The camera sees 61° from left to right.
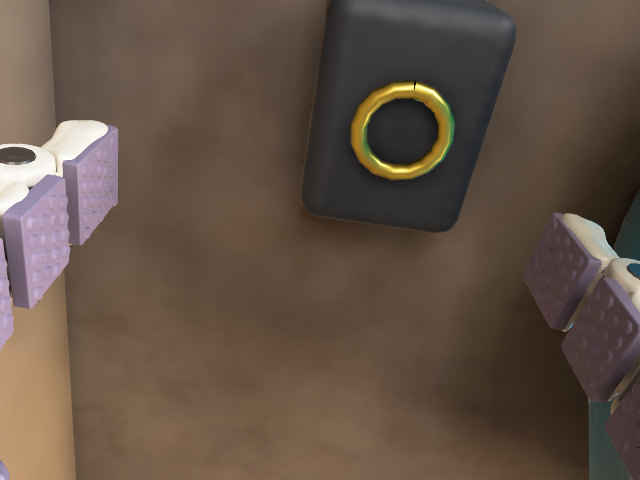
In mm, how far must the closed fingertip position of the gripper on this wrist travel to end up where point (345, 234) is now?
153

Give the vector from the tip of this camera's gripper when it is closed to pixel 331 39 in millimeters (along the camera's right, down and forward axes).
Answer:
(1, -68, 60)

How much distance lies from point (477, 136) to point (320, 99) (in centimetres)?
6.7

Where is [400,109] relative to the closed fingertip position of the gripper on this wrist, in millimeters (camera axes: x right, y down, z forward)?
(29, -43, 70)

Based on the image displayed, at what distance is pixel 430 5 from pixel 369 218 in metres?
0.091

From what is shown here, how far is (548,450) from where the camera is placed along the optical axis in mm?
394

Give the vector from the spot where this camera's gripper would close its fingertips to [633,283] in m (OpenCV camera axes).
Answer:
(0.066, 0.019, -0.028)

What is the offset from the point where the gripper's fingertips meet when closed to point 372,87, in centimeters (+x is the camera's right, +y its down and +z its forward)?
(1.7, -5.1, 6.6)

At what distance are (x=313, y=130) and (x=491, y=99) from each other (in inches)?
2.88

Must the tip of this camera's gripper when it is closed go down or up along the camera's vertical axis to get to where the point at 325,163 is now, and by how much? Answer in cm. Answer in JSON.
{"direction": "up", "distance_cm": 2.3}

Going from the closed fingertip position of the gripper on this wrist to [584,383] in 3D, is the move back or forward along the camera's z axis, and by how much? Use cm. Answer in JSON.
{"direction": "back", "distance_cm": 2.8}

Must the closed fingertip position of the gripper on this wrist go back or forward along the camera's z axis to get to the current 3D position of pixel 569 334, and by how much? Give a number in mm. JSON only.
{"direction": "back", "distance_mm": 19}

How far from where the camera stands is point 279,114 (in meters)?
0.266

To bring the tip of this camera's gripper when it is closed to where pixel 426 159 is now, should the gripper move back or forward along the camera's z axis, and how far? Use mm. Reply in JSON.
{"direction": "forward", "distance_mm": 77}

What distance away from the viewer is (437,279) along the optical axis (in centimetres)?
31.6

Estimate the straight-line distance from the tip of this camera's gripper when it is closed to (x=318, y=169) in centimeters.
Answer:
8.9

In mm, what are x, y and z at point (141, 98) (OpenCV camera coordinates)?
(-86, -68, 263)

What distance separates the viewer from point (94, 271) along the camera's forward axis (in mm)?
318

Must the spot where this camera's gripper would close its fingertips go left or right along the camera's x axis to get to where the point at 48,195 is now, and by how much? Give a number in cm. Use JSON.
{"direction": "left", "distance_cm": 5.7}

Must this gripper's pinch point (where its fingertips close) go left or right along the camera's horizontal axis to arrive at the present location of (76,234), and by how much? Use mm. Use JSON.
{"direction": "left", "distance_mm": 61}
